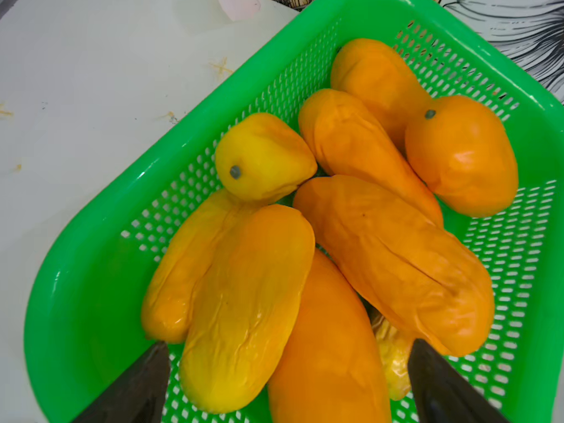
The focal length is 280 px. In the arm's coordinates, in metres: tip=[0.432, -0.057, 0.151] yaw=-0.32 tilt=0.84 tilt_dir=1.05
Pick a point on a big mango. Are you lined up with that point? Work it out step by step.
Big mango: at (247, 299)
Where the gripper would land if lowered vertically: (269, 340)
Gap right in the picture ≈ -0.013 m
Gap up in the picture ≈ 0.019 m
Picture right, in the arm's axes = (cos(yaw), sin(yaw)) = (cos(-0.32), sin(-0.32)) = (0.949, -0.315)
Picture up, in the arm's axes = (-sin(yaw), cos(yaw)) = (0.315, 0.949)
Move = gap right × picture right + gap up × picture up = -0.013 × (0.949, -0.315) + 0.019 × (0.315, 0.949) = (-0.006, 0.022) m
New position = tip + move = (0.432, -0.057) + (-0.006, 0.022) = (0.426, -0.035) m
Length of the move = √((-0.006)² + 0.022²) = 0.023 m
Lined up (within 0.02 m)? 0.023 ≥ 0.02, so no
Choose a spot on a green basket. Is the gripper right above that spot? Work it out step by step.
Green basket: at (83, 334)
Where the gripper would land if lowered vertically: (269, 340)
Gap right in the picture ≈ -0.087 m
Gap up in the picture ≈ 0.005 m
Picture right, in the arm's axes = (cos(yaw), sin(yaw)) = (cos(-0.32), sin(-0.32)) = (0.949, -0.315)
Picture up, in the arm's axes = (-sin(yaw), cos(yaw)) = (0.315, 0.949)
Move = gap right × picture right + gap up × picture up = -0.087 × (0.949, -0.315) + 0.005 × (0.315, 0.949) = (-0.081, 0.032) m
New position = tip + move = (0.432, -0.057) + (-0.081, 0.032) = (0.351, -0.025) m
Length of the move = √((-0.081)² + 0.032²) = 0.087 m
Lined up (within 0.02 m)? 0.087 ≥ 0.02, so no
